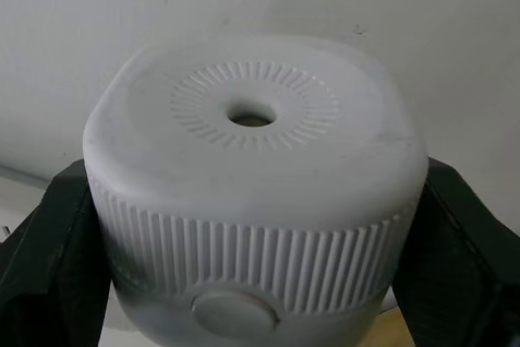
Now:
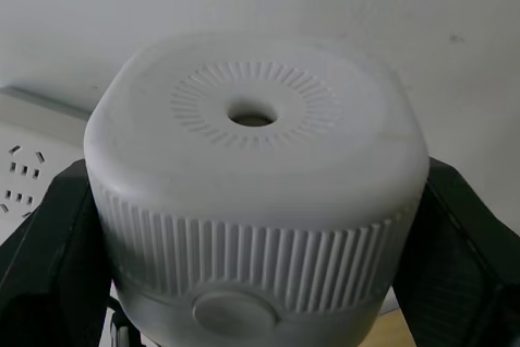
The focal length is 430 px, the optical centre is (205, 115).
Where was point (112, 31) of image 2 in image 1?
[1, 80]
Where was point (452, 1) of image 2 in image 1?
hidden
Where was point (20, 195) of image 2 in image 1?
out of view
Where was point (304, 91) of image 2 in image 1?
moved
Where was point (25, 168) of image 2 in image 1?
out of view
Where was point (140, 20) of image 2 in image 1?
[29, 70]
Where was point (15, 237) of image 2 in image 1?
on the gripper
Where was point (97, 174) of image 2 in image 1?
on the gripper
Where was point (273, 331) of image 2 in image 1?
on the gripper
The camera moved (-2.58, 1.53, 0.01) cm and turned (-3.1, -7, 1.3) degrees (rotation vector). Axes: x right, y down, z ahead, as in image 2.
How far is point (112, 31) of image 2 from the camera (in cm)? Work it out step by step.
Same point in image 1: (1, 80)
Lens distortion: small
With the camera's turn undone = (1, 80) rotated by (3.1, 7, -1.3) degrees = (60, 63)
Disparity in x = 60 - 112 = -52 px
Pixels from centre = 60 - 205 = -145 px
Depth = (focal length · move right - pixels from centre · move ahead) / disparity = (430 · (-2.58) - (-145) · 0.01) / (-52) = (-1109.4 - (-1.45)) / (-52) = -1107.95 / (-52) = 21.3 cm
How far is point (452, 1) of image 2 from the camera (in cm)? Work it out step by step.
Same point in image 1: hidden, so can't triangulate
Depth by eye ≈ 17.3 cm
